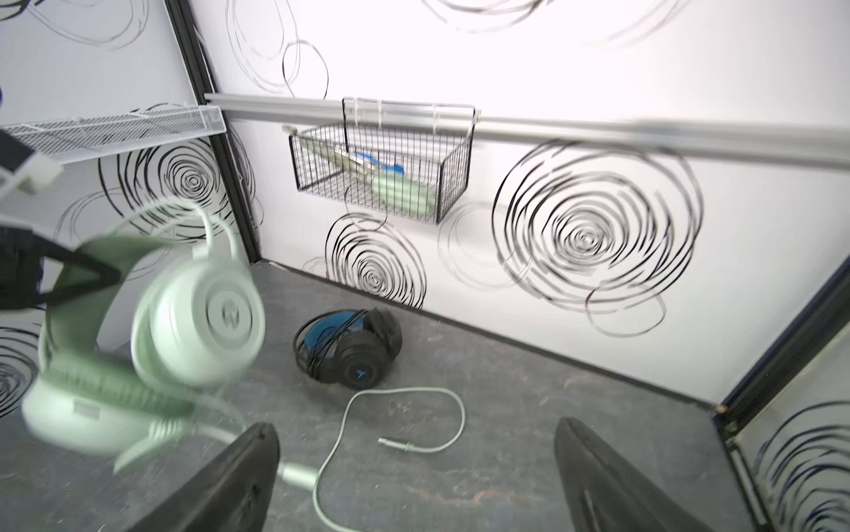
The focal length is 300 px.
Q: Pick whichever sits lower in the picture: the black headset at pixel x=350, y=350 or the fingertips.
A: The fingertips.
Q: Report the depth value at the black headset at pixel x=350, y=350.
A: 50.9 cm.
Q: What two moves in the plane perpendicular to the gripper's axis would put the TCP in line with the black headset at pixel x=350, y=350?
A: Left by 10.7 cm; down by 26.5 cm.
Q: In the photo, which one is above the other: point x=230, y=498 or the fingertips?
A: The fingertips.
